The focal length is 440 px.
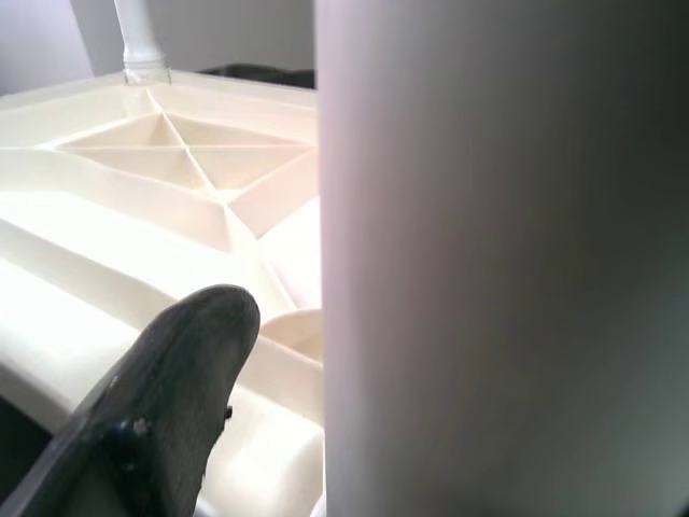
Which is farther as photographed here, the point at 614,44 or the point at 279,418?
the point at 279,418

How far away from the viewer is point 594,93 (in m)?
0.04

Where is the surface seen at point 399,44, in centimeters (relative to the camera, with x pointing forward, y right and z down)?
(4.6, 0.6, -2.2)

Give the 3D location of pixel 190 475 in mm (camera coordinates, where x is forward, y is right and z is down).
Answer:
(67, -24, 34)

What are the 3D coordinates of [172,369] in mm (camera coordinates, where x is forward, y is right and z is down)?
(66, -26, 17)

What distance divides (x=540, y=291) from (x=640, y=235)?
1.3 cm

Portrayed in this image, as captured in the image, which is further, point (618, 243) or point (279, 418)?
point (279, 418)

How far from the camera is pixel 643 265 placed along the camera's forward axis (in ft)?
0.17

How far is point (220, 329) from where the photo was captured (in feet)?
0.26

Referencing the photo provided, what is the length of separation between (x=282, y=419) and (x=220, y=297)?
6.5 cm

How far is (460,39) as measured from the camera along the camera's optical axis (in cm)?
4.4

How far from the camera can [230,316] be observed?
0.08m

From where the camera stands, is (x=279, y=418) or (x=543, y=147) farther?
(x=279, y=418)

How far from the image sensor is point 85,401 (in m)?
0.06

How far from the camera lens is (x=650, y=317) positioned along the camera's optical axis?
0.180ft

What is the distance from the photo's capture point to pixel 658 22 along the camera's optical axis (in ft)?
0.14

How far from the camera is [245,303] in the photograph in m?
0.09

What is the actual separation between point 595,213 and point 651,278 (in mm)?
11

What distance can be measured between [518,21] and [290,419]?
12.1cm
